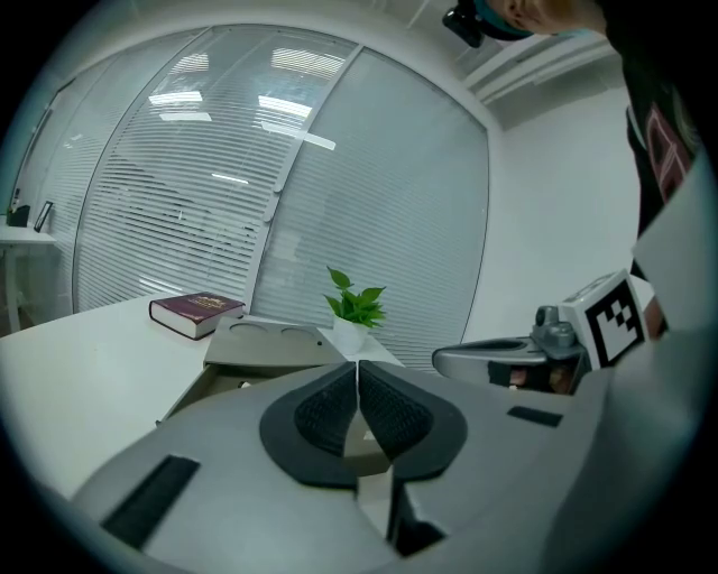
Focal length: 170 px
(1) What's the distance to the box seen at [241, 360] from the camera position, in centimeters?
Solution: 20.4 cm
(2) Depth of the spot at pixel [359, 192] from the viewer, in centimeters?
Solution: 60.2 cm
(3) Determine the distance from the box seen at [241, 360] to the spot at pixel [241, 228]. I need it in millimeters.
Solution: 457 mm
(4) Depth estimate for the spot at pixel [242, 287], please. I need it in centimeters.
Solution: 49.9 cm
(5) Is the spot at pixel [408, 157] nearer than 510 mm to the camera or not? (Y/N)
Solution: N
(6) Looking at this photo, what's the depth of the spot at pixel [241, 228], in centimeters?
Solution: 47.8 cm
